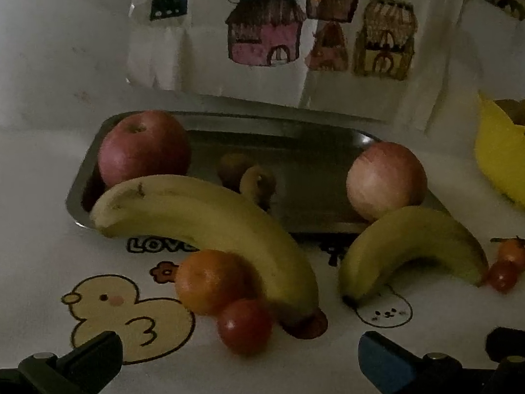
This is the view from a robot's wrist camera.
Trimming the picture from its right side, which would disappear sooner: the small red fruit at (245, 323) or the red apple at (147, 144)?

the small red fruit

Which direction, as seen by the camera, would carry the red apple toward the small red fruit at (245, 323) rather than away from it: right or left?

right

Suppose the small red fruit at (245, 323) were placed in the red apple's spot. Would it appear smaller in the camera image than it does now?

yes

